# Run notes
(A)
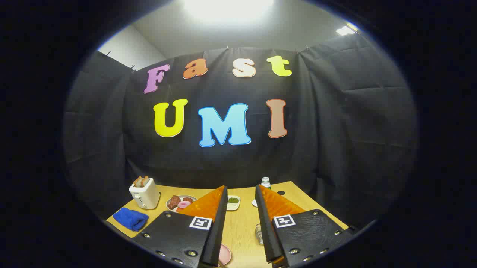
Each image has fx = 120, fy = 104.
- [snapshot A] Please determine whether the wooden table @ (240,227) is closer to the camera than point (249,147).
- yes
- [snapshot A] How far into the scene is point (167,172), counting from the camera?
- 80.7 centimeters
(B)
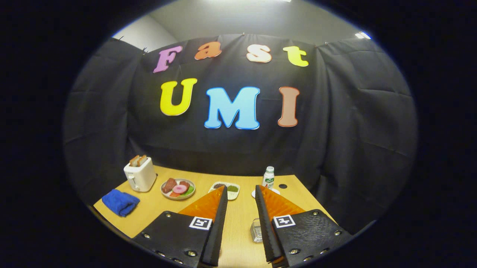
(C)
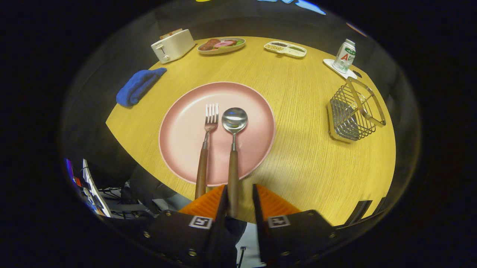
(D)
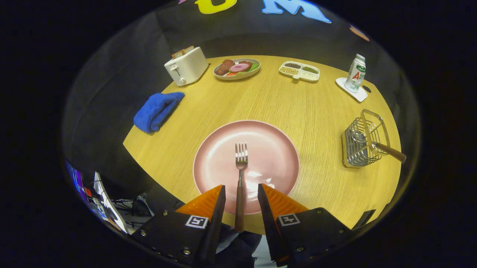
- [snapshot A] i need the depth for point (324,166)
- 75.6 centimeters
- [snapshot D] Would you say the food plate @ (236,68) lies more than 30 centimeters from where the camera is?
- yes
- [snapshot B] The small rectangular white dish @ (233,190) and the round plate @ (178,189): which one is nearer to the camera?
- the round plate
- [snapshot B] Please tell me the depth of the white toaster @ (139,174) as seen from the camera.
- 42.0 centimeters
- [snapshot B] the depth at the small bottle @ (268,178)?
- 54.4 centimeters
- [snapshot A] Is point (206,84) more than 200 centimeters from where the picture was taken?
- no
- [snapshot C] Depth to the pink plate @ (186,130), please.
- 20.2 centimeters
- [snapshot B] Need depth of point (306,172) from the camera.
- 81.0 centimeters
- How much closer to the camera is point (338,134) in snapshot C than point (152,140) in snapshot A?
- 63.3 centimeters
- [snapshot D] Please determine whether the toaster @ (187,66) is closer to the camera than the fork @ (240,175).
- no
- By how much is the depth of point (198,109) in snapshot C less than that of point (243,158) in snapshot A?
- 62.3 centimeters
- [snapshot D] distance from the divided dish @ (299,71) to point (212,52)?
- 61.8 centimeters
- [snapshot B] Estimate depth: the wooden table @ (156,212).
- 32.7 centimeters
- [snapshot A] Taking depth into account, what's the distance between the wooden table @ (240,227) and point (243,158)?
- 52.9 centimeters
